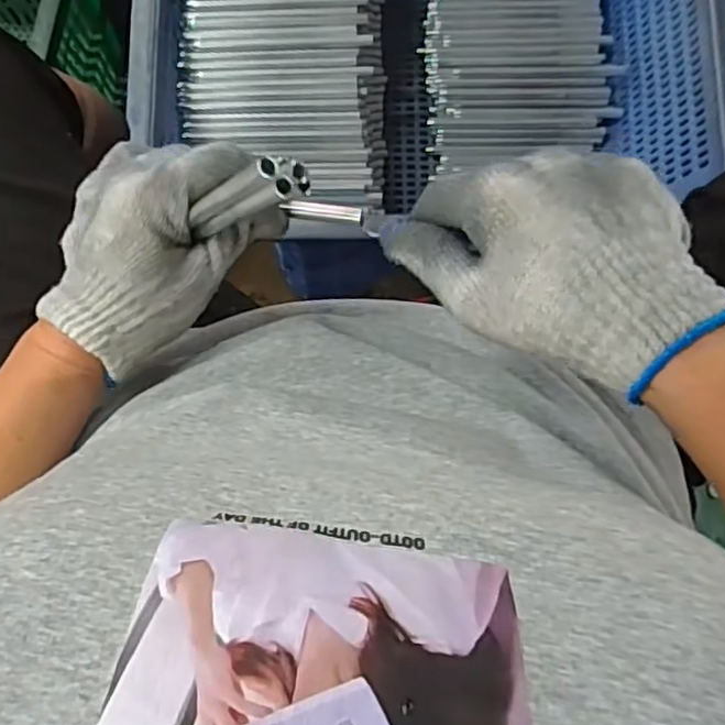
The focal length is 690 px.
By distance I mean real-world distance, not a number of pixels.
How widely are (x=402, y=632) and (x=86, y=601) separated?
0.080 m

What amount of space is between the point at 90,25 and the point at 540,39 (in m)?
0.501

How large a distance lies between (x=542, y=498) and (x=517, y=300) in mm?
80

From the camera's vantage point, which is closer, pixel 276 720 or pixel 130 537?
pixel 276 720

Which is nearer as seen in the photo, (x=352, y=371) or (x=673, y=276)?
(x=673, y=276)

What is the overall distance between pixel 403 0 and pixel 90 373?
0.489 meters

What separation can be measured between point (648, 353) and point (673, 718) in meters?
0.122

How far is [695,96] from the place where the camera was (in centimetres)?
52.9

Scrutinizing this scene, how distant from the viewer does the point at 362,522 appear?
0.673ft

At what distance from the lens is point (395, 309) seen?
405mm

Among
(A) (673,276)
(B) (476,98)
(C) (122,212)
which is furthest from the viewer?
(B) (476,98)

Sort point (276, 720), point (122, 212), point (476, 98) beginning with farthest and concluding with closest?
point (476, 98) → point (122, 212) → point (276, 720)

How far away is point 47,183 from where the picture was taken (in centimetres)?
41.0

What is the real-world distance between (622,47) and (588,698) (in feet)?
1.951

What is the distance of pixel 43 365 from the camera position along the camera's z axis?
1.000 feet

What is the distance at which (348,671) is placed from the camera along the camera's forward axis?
15.8 centimetres

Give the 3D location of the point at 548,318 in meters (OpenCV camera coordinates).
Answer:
(0.068, -0.017, 0.263)

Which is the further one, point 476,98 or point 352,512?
point 476,98

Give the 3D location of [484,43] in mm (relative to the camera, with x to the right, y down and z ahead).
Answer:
(106, -280, 599)

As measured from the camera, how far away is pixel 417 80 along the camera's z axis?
0.625 meters

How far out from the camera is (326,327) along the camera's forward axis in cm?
33.0

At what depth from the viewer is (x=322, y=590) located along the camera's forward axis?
177 millimetres

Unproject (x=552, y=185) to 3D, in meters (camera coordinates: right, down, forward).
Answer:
(0.072, -0.068, 0.268)
